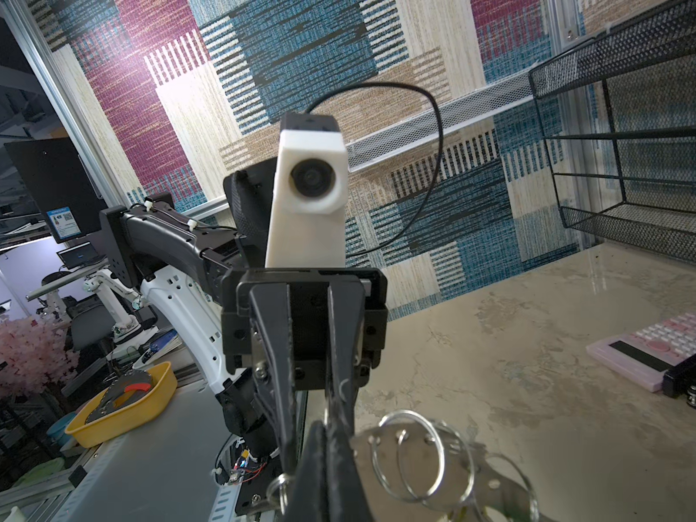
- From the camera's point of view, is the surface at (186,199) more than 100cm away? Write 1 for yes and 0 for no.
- 0
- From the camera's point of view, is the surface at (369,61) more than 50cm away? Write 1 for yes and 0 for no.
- 1
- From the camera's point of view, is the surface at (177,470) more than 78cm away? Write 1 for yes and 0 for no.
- 0
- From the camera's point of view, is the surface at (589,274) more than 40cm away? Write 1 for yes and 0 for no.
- 1
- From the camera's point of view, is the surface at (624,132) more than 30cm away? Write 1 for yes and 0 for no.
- 1
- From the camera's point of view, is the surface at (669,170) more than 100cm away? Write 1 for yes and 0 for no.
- 0
